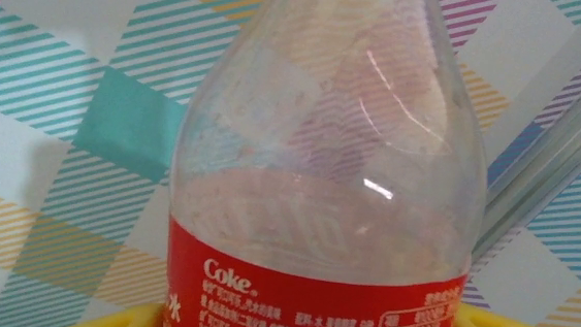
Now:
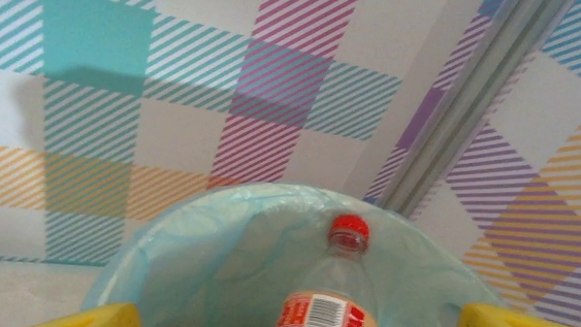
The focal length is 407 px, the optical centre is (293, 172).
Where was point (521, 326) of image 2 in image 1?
on the gripper
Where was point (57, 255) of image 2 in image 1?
[1, 322]
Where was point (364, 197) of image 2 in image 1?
hidden
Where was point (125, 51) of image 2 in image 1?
[159, 140]
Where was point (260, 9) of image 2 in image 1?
[294, 135]
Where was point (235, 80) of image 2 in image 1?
hidden
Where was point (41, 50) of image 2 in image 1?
[80, 120]
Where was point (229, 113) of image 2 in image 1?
hidden
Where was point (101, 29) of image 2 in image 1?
[144, 116]
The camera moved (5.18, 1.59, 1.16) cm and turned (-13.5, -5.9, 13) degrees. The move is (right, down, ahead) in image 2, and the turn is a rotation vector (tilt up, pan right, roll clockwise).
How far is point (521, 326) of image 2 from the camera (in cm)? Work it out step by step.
In image 1: it moves with the camera, so can't triangulate
Depth ≈ 7.8 cm
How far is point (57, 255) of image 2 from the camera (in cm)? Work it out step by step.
In image 1: (1, 322)
Lens distortion: small
With the camera's turn undone = (1, 322) rotated by (13.5, 5.9, -13) degrees = (102, 264)
Disparity in x = 102 - 57 = 45 px
Pixels from centre = 102 - 293 = -191 px
Depth = (focal length · move right - pixels from centre · move ahead) / disparity = (407 · 5.18 - (-191) · 1.16) / 45 = (2108.26 - (-221.56)) / 45 = 2329.82 / 45 = 51.8 cm
